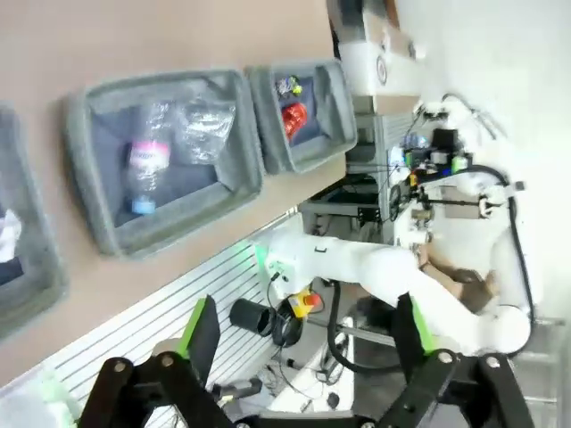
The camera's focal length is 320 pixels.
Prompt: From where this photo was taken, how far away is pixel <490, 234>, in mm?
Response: It's 2993 mm away.

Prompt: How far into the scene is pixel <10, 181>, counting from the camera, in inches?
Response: Pixel <10, 181> sits about 10.6 in away.

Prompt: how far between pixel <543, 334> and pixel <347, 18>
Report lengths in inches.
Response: Around 143.4 in.

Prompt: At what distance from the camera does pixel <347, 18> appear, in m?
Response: About 1.531 m from the camera.

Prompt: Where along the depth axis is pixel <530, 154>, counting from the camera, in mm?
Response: Somewhere near 2453 mm.

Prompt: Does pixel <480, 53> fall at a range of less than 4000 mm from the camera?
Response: Yes.

